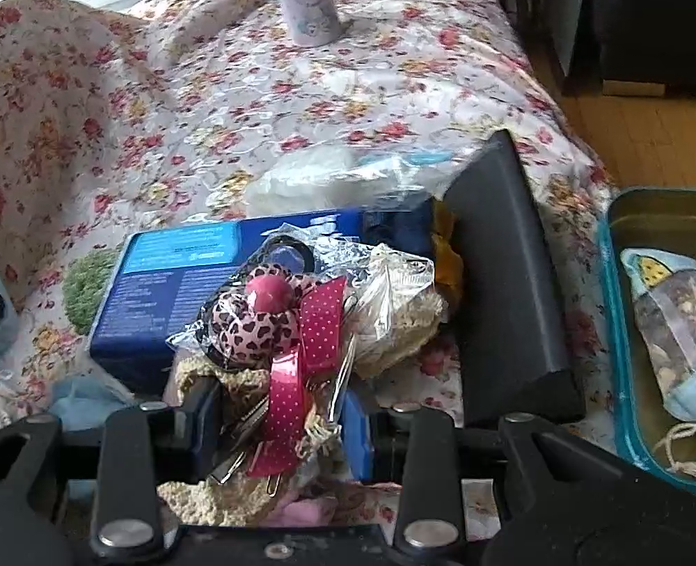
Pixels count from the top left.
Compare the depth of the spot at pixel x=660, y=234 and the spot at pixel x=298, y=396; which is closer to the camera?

The spot at pixel x=298, y=396 is closer to the camera.

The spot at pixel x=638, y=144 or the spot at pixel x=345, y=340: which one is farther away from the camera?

The spot at pixel x=638, y=144 sits farther back.

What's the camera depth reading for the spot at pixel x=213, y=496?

Looks like 11.9 cm.

